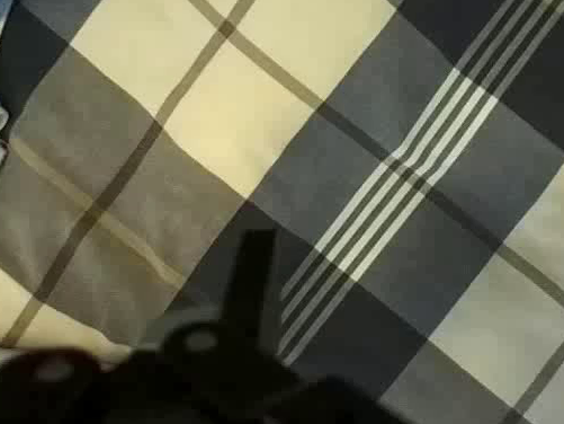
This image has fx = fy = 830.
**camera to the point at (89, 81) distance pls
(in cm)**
about 56 centimeters

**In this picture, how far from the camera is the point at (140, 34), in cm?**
about 54 centimeters

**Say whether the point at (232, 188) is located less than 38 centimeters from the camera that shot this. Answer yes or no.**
no

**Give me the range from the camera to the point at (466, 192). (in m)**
about 0.55 meters

